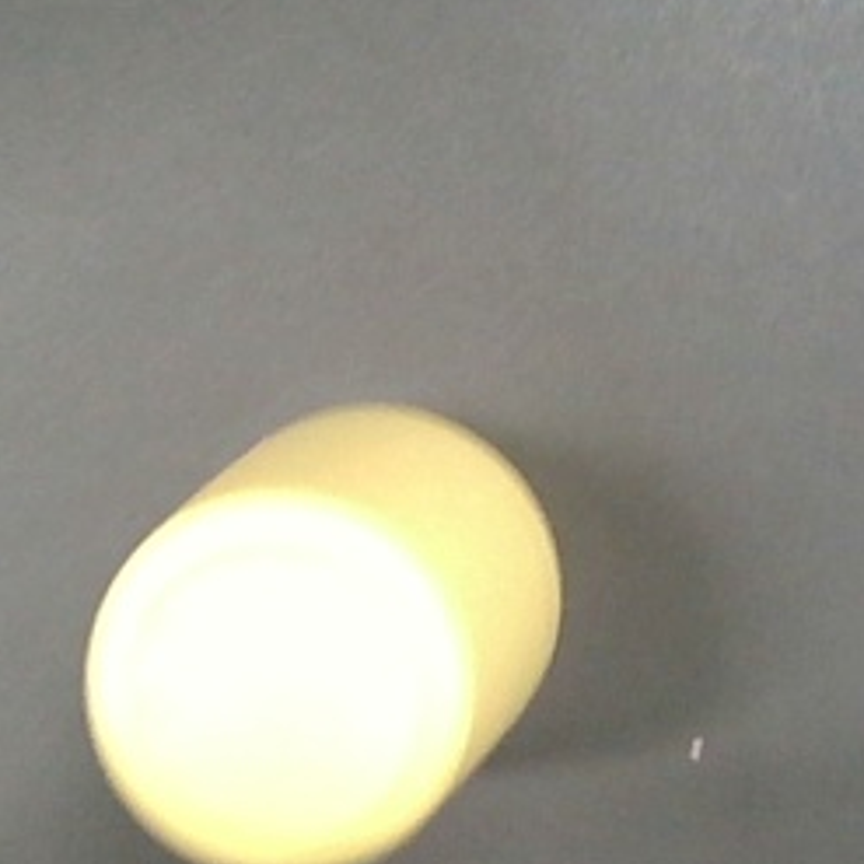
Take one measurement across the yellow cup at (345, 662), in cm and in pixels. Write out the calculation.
Physical span ≈ 5.5 cm
Edge pixels: (189, 506), (464, 780)
Span in pixels = sqrt((464 - 189)^2 + (780 - 506)^2) = 388 px
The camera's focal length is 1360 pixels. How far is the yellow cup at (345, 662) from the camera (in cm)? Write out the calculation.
Depth = focal length * physical span / span in pixels = 1360 * 5.5 / 388 = 19.3 cm
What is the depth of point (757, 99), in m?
0.253
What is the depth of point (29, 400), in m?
0.275
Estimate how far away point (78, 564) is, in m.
0.278
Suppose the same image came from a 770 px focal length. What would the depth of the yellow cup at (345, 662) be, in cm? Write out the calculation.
Depth = focal length * physical span / span in pixels = 770 * 5.5 / 388 = 10.9 cm
